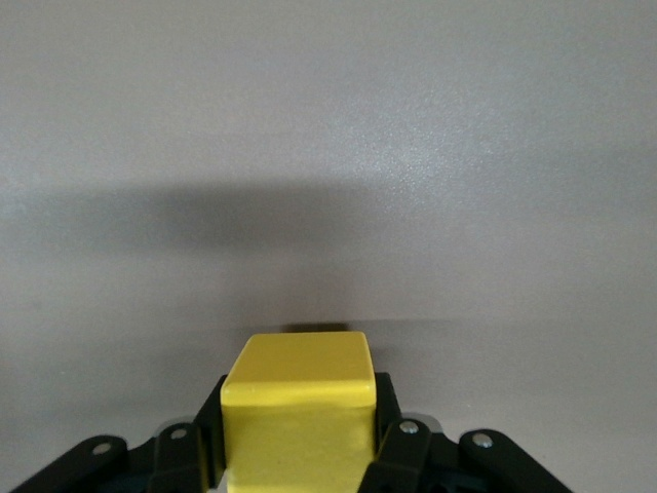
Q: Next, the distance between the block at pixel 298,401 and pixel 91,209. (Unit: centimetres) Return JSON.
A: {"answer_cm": 12.5}
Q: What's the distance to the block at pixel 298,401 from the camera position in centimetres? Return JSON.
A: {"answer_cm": 12.4}
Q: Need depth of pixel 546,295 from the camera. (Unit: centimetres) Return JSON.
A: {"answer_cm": 18.2}
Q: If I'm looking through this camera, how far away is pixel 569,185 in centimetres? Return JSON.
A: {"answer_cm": 17.5}
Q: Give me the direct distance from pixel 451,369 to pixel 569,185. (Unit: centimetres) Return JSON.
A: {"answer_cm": 9.9}
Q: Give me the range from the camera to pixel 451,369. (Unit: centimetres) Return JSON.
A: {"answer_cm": 18.6}
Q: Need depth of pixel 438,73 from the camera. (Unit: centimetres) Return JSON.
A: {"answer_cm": 16.7}
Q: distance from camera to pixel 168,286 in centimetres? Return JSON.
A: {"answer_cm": 17.9}
